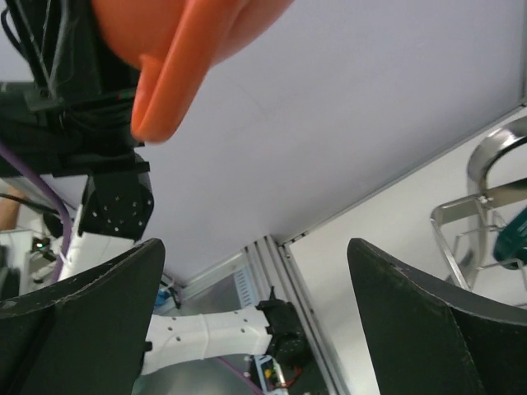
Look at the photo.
Given that the dish rack near (480,209) won't move, must the orange cup near (143,32) go left or right to reach it?
right
The orange cup near (143,32) stays put; to reach it, must the dish rack near (480,209) move farther from the camera or closer to it?
closer
If the robot picked up the orange cup near (143,32), which way would it have to carry it in the image to reach the dish rack near (480,209), down or up?
down
